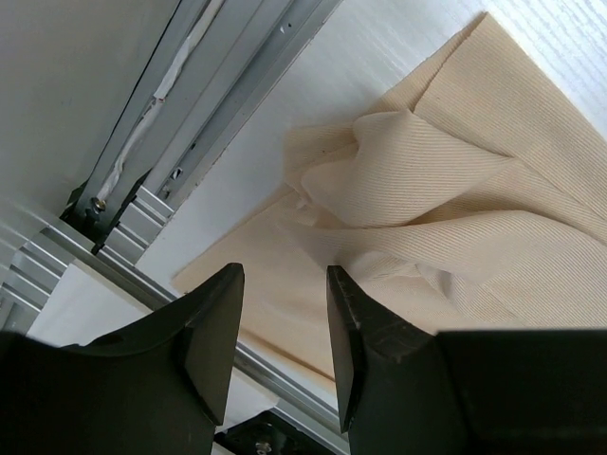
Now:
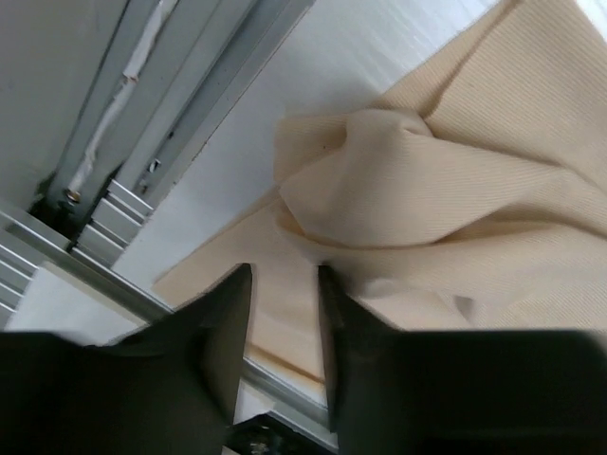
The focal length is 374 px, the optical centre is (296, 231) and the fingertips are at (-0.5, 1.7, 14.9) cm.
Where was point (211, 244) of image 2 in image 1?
[224, 239]
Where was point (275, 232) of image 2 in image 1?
[282, 227]
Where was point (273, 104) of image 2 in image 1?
[282, 118]
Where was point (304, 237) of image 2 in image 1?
[311, 226]
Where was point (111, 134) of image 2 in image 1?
[138, 148]
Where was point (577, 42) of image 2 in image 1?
[515, 66]
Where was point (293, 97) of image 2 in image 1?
[299, 111]
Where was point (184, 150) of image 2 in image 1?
[204, 158]
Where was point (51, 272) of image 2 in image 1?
[81, 269]
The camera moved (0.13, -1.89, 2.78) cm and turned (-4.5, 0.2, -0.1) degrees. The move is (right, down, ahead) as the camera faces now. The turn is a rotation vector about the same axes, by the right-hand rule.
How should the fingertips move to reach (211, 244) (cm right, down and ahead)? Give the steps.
In image 1: (224, 239)
Lens distortion: small
With the camera's turn undone = (224, 239) rotated by (4.5, -0.2, 0.1) degrees = (223, 209)
Shift in y = 209 − 244 = -35 px
Pixels from centre = 209 − 231 = -22 px
Depth = (focal length × move down − pixels from centre × move ahead) ÷ shift = (374 × (-1.89) − (-22) × 2.78) ÷ (-35) = (-706.86 − (-61.16)) ÷ (-35) = -645.7 ÷ (-35) = 18.4 cm
Right of the camera = (x − centre x) × depth ÷ focal length = (211 − 296) × 18.4 ÷ 374 = -4.2 cm
Down from the camera = (y − centre y) × depth ÷ focal length = (244 − 231) × 18.4 ÷ 374 = 0.6 cm
Offset = (right, down, depth) − fingertips = (-4.2, 0.6, 18.4) − (-0.5, 1.7, 14.9) = (-3.7, -1.1, 3.5) cm
Would closing now pinch that exact spot? no
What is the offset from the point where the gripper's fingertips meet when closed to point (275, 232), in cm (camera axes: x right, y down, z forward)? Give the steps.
In image 1: (282, 227)
Lens distortion: small
With the camera's turn undone = (282, 227) rotated by (4.5, -0.2, 0.1) degrees = (281, 198)
Shift in y = 198 − 232 = -34 px
Pixels from centre = 198 − 231 = -33 px
Depth = (focal length × move down − pixels from centre × move ahead) ÷ shift = (374 × (-1.89) − (-33) × 2.78) ÷ (-34) = (-706.86 − (-91.74)) ÷ (-34) = -615.12 ÷ (-34) = 18.1 cm
Right of the camera = (x − centre x) × depth ÷ focal length = (275 − 296) × 18.1 ÷ 374 = -1.0 cm
Down from the camera = (y − centre y) × depth ÷ focal length = (232 − 231) × 18.1 ÷ 374 = 0.0 cm
Offset = (right, down, depth) − fingertips = (-1.0, 0.0, 18.1) − (-0.5, 1.7, 14.9) = (-0.5, -1.7, 3.2) cm
Would closing now pinch that exact spot? no
